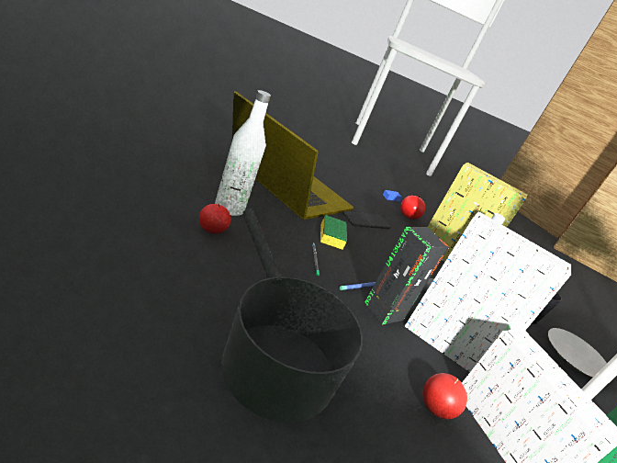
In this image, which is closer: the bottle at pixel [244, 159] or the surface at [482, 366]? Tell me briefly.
The surface at [482, 366] is in front.
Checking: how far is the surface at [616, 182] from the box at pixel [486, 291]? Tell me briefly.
Somewhere around 115.0 cm.
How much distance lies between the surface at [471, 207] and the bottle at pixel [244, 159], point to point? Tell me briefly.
Close to 64.0 cm.
